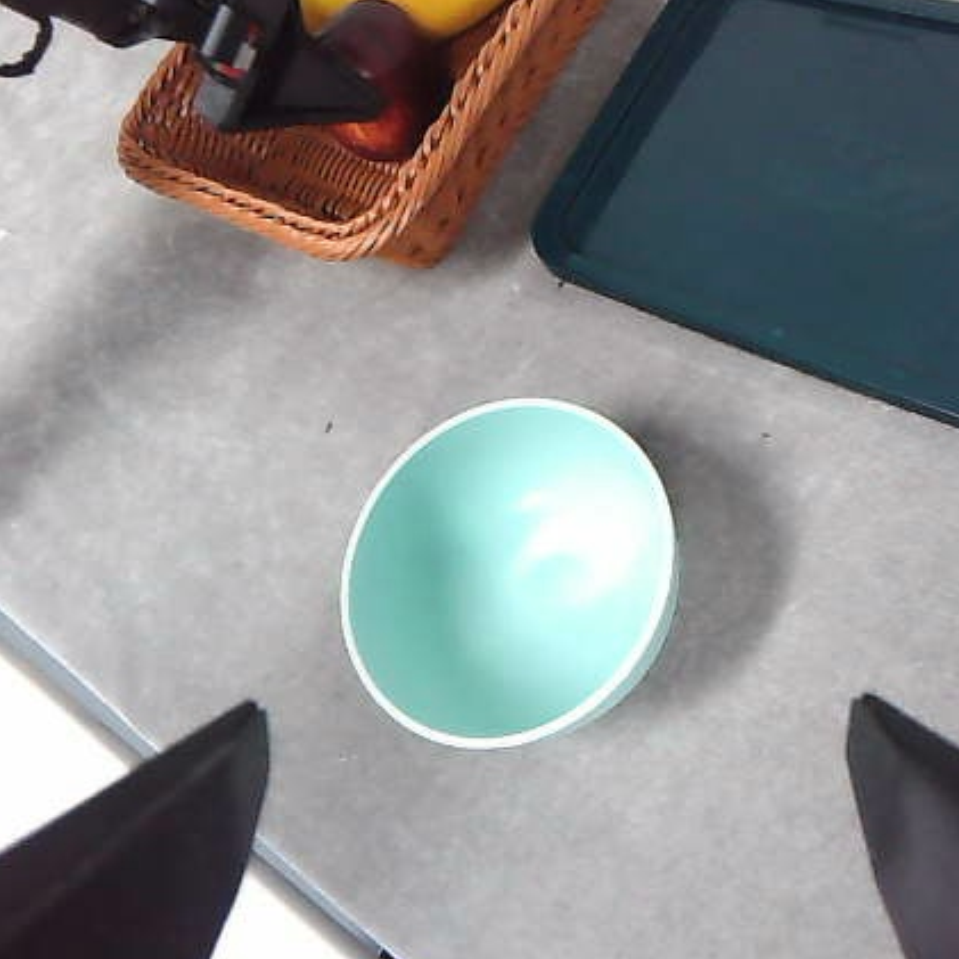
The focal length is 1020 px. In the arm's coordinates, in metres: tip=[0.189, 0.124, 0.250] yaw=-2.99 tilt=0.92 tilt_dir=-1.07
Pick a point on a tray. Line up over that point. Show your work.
Tray: at (925, 190)
Where the gripper would land: (868, 902)
Gap right in the image ≈ 0.055 m
Gap up in the image ≈ 0.246 m
Image right, in the arm's axes = (cos(yaw), sin(yaw)) = (cos(-2.99), sin(-2.99)) = (-0.989, -0.151)
Image up, in the arm's axes = (-sin(yaw), cos(yaw)) = (0.151, -0.989)
Move = gap right × image right + gap up × image up = 0.055 × (-0.989, -0.151) + 0.246 × (0.151, -0.989) = (-0.017, -0.252) m
Target = tip + move = (0.189, 0.124) + (-0.017, -0.252) = (0.172, -0.128) m
Distance to move = √((-0.017)² + (-0.252)²) = 0.253 m
Lined up before moving (within 0.02 m)? 0.253 ≥ 0.02, so no
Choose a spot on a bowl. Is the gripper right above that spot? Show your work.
Bowl: at (509, 575)
Where the gripper would land: (868, 902)
Gap right in the image ≈ -0.117 m
Gap up in the image ≈ 0.119 m
Image right, in the arm's axes = (cos(yaw), sin(yaw)) = (cos(-2.99), sin(-2.99)) = (-0.989, -0.151)
Image up, in the arm's axes = (-sin(yaw), cos(yaw)) = (0.151, -0.989)
Move = gap right × image right + gap up × image up = -0.117 × (-0.989, -0.151) + 0.119 × (0.151, -0.989) = (0.134, -0.100) m
Target = tip + move = (0.189, 0.124) + (0.134, -0.100) = (0.323, 0.024) m
Distance to move = √(0.134² + (-0.100)²) = 0.167 m
Lined up (within 0.02 m)? 0.167 ≥ 0.02, so no
